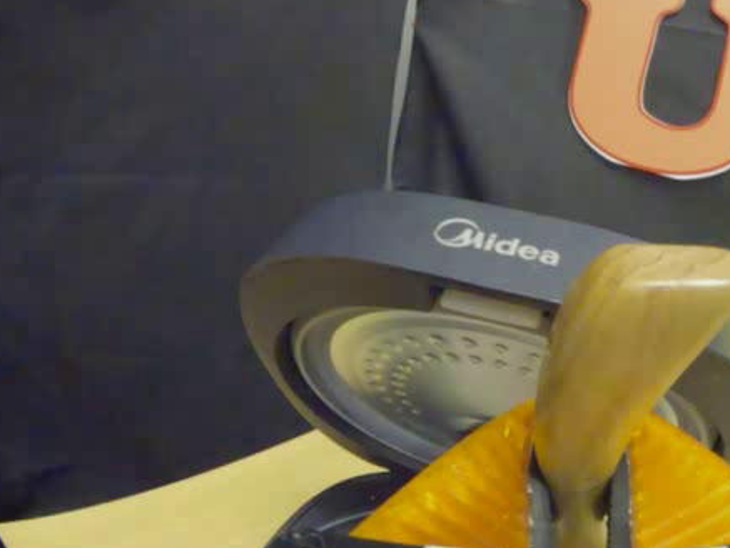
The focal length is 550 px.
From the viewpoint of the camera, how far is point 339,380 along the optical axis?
0.850 feet

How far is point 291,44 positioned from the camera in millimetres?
771

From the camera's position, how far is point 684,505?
85 mm

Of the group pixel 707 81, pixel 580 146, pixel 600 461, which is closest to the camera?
pixel 600 461

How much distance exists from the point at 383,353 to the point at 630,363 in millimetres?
159

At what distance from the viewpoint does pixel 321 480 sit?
604 mm

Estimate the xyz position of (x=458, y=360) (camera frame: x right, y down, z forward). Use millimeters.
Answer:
(38, 42, 226)

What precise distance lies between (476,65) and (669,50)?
0.279 meters

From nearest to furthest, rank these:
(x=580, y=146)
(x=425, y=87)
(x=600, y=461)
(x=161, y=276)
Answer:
1. (x=600, y=461)
2. (x=580, y=146)
3. (x=425, y=87)
4. (x=161, y=276)

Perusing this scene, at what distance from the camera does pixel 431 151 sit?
822mm

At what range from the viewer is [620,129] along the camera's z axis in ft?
2.075

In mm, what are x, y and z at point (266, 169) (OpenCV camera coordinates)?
(-169, -182, 863)

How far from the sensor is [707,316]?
0.250ft

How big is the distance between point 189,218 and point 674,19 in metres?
0.874

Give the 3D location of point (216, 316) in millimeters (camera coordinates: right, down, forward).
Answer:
(-298, 100, 1030)

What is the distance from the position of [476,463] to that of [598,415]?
3.6 centimetres

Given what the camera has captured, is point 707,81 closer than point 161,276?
Yes

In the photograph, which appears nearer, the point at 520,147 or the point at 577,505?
the point at 577,505

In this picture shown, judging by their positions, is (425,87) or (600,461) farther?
(425,87)

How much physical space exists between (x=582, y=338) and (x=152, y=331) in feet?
3.669

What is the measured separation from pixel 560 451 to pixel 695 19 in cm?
70.6

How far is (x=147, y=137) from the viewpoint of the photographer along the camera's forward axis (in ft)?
3.024

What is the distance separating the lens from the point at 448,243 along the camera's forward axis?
15.1cm
